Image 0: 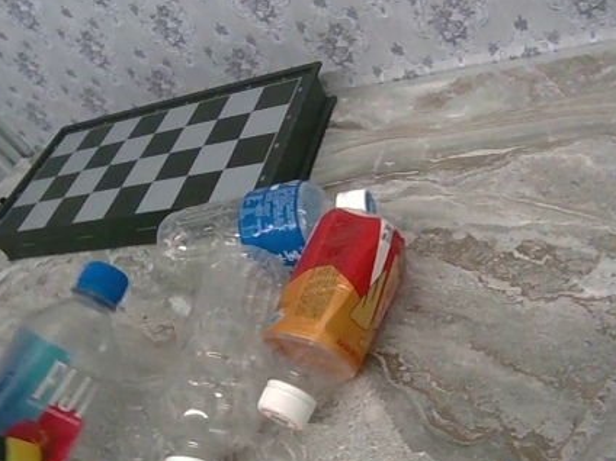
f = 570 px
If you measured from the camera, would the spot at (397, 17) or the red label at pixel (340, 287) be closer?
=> red label at pixel (340, 287)
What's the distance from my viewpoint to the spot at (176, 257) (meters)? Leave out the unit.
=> 0.417
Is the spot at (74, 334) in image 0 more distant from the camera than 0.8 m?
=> No
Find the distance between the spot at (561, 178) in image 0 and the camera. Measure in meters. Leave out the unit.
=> 0.384
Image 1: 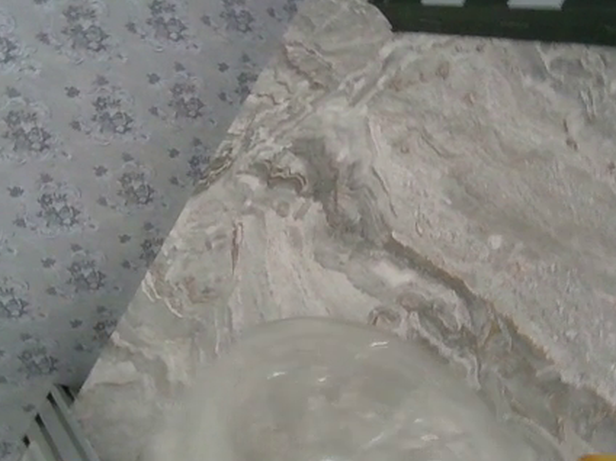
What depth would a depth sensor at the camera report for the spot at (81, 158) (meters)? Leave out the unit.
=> 0.612
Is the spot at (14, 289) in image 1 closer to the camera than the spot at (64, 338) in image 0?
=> No
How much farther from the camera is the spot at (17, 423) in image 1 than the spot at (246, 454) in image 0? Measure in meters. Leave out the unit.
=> 0.326
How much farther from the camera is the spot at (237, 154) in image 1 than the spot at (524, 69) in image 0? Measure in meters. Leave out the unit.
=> 0.131
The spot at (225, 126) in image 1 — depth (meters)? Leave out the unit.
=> 0.708
